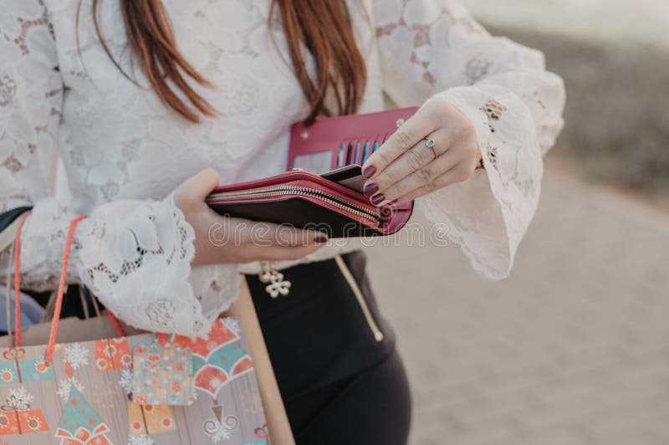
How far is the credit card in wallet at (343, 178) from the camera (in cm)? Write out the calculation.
Edges: (321, 175), (363, 192)
True span ≈ 3.7 cm
Span in pixels = √((363 − 321)² + (192 − 175)²) = 45 px
Focal length ≈ 1470 px
Distance from the camera = focal length × true span ÷ span in pixels = 1470 × 3.7 ÷ 45 = 120.9 cm
